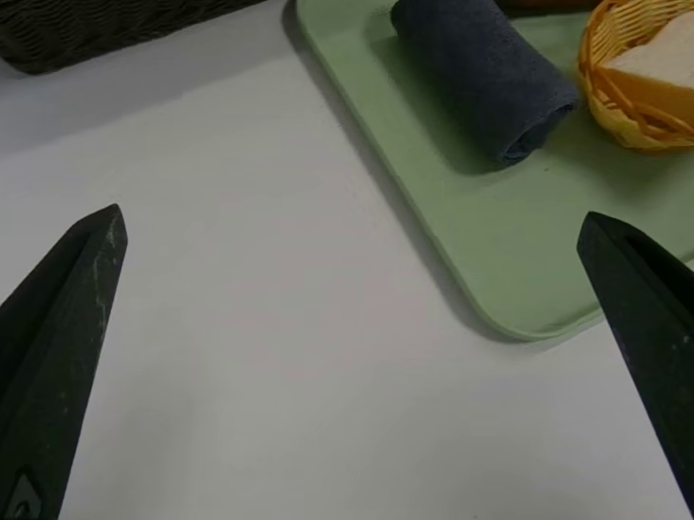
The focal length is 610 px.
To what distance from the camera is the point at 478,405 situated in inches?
12.06

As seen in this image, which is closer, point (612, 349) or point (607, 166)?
point (612, 349)

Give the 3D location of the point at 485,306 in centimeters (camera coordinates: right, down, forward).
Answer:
(7.1, 2.4, 32.5)

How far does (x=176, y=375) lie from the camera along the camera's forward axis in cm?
29.5

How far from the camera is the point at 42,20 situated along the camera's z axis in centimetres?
30.2

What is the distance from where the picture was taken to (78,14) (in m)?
0.316

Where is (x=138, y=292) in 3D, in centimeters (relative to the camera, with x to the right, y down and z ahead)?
(-10.8, 1.7, 30.9)

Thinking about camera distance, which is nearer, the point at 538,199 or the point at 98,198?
the point at 98,198

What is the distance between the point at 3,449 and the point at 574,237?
1.069 ft

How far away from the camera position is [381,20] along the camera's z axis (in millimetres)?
396

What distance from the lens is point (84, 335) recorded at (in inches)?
3.87

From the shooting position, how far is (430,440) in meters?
0.297

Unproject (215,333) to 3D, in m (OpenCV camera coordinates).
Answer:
(-0.067, 0.037, 0.306)

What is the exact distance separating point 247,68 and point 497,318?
21.0 cm

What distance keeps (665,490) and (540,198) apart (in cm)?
15.9

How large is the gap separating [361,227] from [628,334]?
0.770ft

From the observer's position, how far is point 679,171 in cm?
37.3

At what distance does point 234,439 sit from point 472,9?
0.262m

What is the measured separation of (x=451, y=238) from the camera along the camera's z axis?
1.112 feet

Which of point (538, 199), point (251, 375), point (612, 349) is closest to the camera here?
point (251, 375)

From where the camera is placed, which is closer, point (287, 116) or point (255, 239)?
point (255, 239)

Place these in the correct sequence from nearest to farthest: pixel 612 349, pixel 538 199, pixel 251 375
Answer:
pixel 251 375 < pixel 612 349 < pixel 538 199

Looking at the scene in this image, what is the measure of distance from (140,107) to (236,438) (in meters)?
0.200
